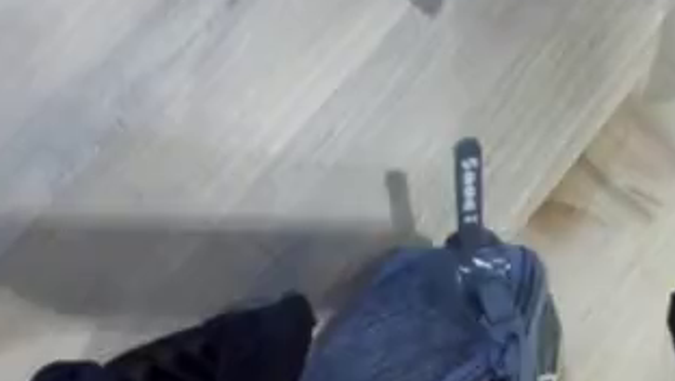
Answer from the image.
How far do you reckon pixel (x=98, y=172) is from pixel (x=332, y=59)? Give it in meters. around 0.091 metres
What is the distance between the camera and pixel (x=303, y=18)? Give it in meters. around 0.305 metres
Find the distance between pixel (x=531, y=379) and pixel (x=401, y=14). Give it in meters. around 0.153 metres
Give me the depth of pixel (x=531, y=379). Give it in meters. around 0.225 metres
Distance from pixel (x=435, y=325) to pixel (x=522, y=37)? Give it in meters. around 0.137 metres
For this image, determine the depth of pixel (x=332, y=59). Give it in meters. around 0.306 metres
